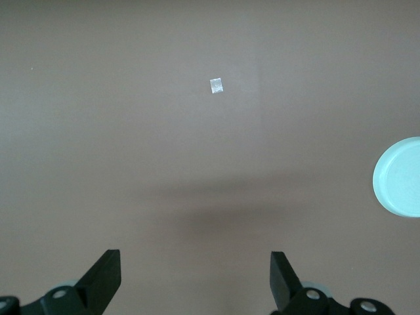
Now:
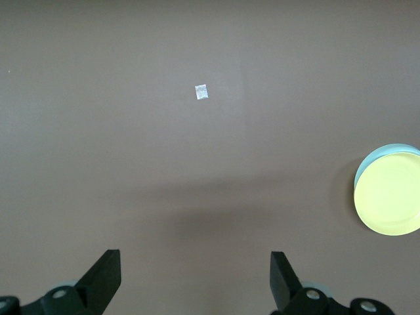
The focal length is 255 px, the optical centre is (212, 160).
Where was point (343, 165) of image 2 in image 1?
[361, 159]
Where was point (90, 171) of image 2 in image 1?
[107, 164]
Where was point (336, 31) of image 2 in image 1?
[356, 21]
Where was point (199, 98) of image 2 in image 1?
[214, 91]
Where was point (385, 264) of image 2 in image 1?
[405, 261]
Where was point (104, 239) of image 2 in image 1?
[120, 231]
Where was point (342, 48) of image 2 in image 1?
[362, 38]
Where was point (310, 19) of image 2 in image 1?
[327, 9]
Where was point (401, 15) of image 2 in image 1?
out of view
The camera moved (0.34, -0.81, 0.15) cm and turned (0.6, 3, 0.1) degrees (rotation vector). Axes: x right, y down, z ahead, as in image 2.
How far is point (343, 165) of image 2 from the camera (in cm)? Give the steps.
In image 1: (361, 159)
Lens distortion: small
With the camera's turn undone = (361, 159) rotated by (-0.6, -3, -0.1) degrees = (344, 161)
Disparity in y = 161 - 165 = -4 px, too small to triangulate
Depth by eye ≈ 57.3 cm
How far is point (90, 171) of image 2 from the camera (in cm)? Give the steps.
In image 1: (107, 164)
Lens distortion: small
With the camera's turn undone = (107, 164) rotated by (-0.6, -3, -0.1) degrees = (91, 167)
Disparity in y = 167 - 171 = -4 px, too small to triangulate
Depth by eye ≈ 57.9 cm
